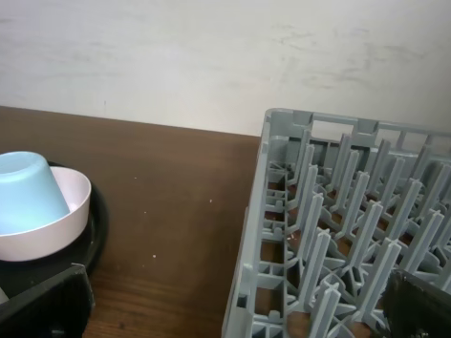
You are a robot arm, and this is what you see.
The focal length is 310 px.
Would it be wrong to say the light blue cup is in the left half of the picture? No.
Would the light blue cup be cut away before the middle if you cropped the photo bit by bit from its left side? Yes.
